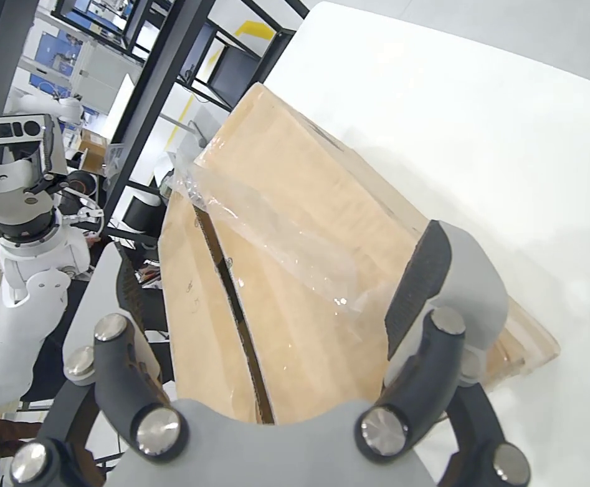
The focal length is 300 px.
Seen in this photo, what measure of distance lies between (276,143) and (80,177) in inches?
52.16

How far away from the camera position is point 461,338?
74mm

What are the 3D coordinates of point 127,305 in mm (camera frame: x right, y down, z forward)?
(-47, 18, 85)

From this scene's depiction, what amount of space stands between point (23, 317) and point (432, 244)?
1.804ft

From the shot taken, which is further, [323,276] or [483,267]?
[323,276]

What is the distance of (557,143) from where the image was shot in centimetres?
23.3

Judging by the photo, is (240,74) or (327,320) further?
(240,74)

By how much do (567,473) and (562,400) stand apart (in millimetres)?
46

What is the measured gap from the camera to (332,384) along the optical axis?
148mm

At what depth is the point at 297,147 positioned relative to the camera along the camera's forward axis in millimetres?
216

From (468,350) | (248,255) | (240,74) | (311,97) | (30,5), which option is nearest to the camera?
(468,350)

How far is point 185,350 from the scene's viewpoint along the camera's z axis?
0.839ft

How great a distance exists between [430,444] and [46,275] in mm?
481

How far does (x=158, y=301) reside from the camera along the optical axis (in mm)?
939

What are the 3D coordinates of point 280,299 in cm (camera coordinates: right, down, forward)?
(-0.9, 3.6, 18.5)

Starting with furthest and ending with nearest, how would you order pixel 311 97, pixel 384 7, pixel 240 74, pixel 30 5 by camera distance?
pixel 240 74, pixel 384 7, pixel 30 5, pixel 311 97

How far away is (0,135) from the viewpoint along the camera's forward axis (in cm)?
31.6

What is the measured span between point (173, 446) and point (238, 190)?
0.659 ft

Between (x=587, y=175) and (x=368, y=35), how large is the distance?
334mm

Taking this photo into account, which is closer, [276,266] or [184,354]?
[276,266]

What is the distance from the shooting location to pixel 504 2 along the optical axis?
2.631ft

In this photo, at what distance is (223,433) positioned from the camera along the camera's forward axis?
0.212 ft

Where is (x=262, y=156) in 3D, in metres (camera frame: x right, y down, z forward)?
(-0.028, -0.068, 0.244)
